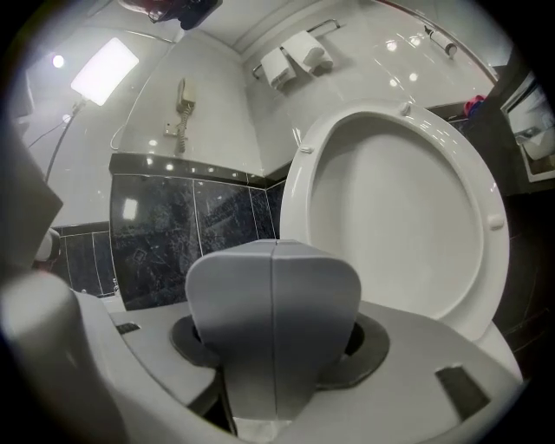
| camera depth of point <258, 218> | 54.8 centimetres. |
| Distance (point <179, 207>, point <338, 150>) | 41.1 centimetres. |
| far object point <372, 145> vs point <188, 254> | Point <188, 254>. |
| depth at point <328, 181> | 21.3 centimetres. |
